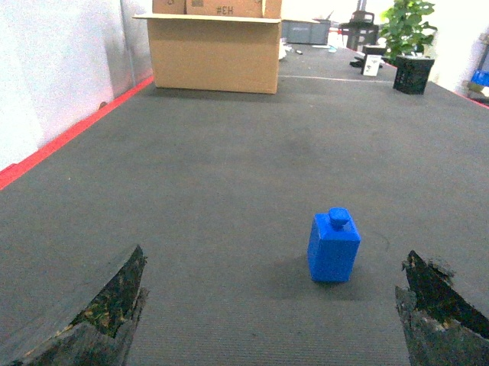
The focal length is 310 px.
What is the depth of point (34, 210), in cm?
47.6
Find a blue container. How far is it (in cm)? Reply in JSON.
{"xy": [335, 238], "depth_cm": 33.4}
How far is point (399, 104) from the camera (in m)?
1.098
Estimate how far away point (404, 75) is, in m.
1.244
